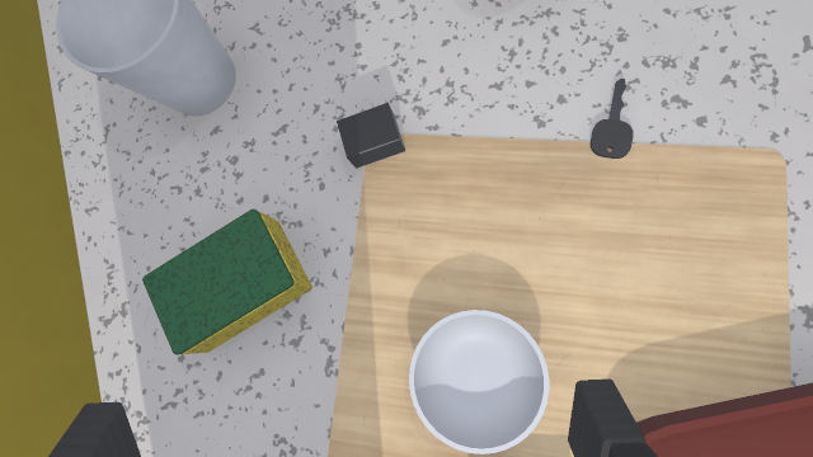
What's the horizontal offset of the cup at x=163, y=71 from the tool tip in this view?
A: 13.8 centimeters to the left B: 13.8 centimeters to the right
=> A: 13.8 centimeters to the left
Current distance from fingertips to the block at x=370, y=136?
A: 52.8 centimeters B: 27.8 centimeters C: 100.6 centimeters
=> B: 27.8 centimeters
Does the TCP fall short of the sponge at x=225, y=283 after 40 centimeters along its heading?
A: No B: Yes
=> A: No
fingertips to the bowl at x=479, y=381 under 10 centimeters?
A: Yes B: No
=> B: No
